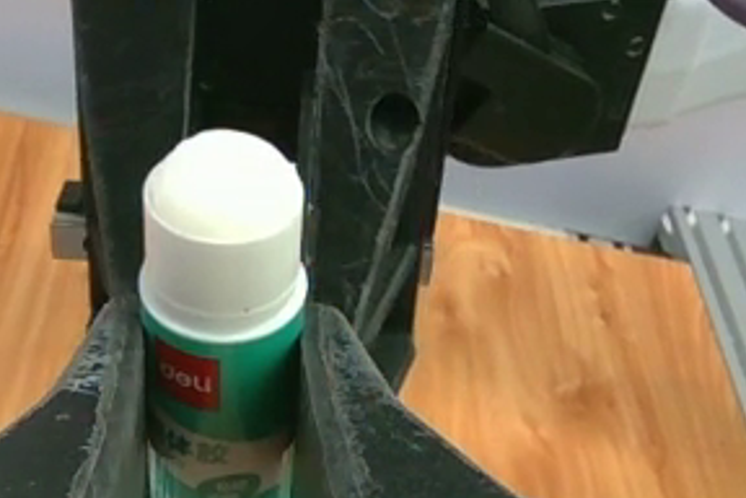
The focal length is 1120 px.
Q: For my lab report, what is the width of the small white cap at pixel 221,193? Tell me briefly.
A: roughly 0.016 metres
